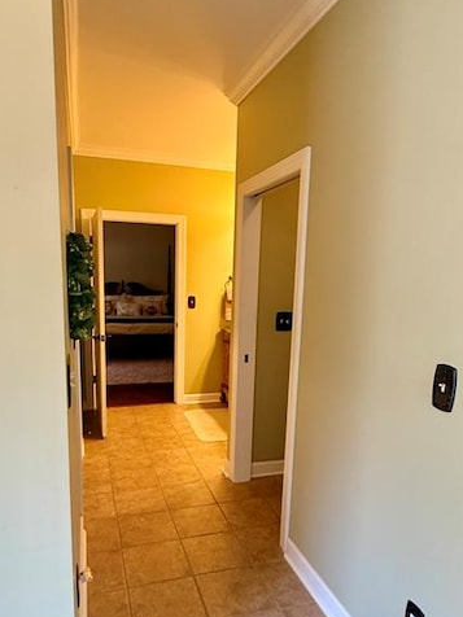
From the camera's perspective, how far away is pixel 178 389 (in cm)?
508

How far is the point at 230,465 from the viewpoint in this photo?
3.32 metres

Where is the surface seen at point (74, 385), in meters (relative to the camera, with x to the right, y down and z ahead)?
(-0.71, 0.36, 2.08)

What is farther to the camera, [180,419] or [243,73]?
[180,419]

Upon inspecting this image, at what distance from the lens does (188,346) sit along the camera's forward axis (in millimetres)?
5093

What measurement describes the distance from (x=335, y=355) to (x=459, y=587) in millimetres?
948

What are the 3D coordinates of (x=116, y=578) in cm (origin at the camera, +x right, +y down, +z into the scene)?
(-57, 133, 214)

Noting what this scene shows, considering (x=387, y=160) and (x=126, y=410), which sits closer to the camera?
(x=387, y=160)

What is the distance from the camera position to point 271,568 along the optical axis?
2275 mm

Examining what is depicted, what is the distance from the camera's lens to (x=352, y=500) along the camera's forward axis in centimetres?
182

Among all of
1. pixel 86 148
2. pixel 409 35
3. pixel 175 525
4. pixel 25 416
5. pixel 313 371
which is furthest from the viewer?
pixel 86 148

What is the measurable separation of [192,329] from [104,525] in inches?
108

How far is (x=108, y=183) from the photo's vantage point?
471 cm

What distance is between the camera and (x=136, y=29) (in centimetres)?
242

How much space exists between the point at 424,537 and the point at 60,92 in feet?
5.79

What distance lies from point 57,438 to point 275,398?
238cm

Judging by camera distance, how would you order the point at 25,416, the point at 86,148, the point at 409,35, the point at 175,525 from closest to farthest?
the point at 25,416 → the point at 409,35 → the point at 175,525 → the point at 86,148

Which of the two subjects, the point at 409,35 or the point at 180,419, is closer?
the point at 409,35

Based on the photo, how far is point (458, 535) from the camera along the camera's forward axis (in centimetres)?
129

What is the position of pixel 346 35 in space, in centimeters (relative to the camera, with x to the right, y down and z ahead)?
(45, -105, 196)

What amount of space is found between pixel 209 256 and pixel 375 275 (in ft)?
11.5

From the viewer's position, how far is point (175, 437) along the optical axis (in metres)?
4.10

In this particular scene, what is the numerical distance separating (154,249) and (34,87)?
7.58m
